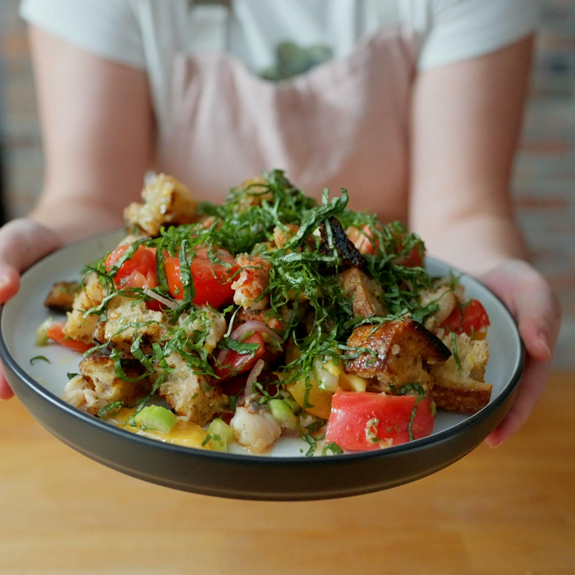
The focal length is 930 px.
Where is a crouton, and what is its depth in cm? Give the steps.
Position in the image: (395, 355)
Edge pixels: (346, 363), (450, 354)
Apparent size = √((450 − 346)² + (363 − 354)²) = 104 px
Real size ≈ 5.2 cm
Distance = focal length × real size / apparent size = 930 × 5.2 / 104 = 46.5 cm
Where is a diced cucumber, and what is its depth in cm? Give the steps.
Position in the image: (156, 418)
Edge pixels: (134, 415), (177, 422)
Apparent size = √((177 − 134)² + (422 − 415)²) = 44 px
Real size ≈ 2.1 cm
Distance = focal length × real size / apparent size = 930 × 2.1 / 44 = 44.4 cm
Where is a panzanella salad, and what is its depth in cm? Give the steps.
Position in the image: (268, 325)
Edge pixels: (47, 304), (485, 343)
Apparent size = √((485 − 47)² + (343 − 304)²) = 440 px
Real size ≈ 23.3 cm
Distance = focal length × real size / apparent size = 930 × 23.3 / 440 = 49.2 cm
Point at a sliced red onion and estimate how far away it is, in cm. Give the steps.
Position in the image: (254, 328)
Edge pixels: (234, 329), (280, 336)
Apparent size = √((280 − 234)² + (336 − 329)²) = 47 px
Real size ≈ 2.4 cm
Distance = focal length × real size / apparent size = 930 × 2.4 / 47 = 47.5 cm
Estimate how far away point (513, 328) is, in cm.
55.0
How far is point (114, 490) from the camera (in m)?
0.615
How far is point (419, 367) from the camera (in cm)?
47.8
